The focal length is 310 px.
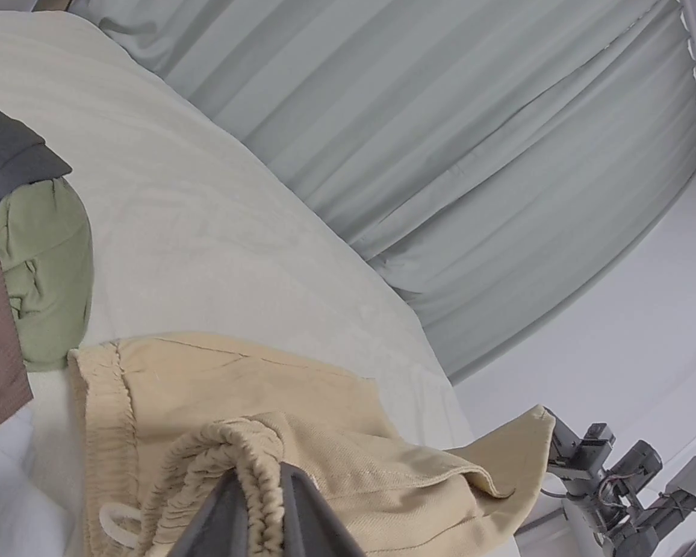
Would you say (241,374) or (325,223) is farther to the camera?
(325,223)

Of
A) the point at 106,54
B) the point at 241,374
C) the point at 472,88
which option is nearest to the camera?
the point at 241,374

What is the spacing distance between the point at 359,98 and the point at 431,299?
107.5cm

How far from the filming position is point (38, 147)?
16.0 centimetres

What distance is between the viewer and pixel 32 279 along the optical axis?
12.0 centimetres

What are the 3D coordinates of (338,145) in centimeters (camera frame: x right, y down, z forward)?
(-1.8, -49.0, 113.2)

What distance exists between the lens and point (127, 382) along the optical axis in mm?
151

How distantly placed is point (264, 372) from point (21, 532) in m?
0.239

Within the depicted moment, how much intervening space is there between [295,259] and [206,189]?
228 mm

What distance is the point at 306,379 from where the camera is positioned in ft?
1.169

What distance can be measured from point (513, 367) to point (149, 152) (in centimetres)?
228.6

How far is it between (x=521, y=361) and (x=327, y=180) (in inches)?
68.35

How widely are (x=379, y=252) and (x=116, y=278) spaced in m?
1.276

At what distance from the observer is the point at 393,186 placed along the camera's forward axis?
1315 millimetres

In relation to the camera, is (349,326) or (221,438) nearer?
(221,438)

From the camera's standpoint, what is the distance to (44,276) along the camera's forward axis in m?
0.127

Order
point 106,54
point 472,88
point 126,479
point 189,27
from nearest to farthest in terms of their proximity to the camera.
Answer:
point 126,479
point 106,54
point 189,27
point 472,88

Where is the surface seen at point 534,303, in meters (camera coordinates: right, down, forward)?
(1.190, 0.133, 1.920)

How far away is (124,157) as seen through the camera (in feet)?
1.081

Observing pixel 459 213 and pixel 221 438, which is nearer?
pixel 221 438

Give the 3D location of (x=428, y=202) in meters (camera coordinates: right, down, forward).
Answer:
(0.342, -0.318, 1.332)

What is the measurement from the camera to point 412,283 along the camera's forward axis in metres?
1.586

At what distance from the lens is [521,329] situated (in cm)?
203.0
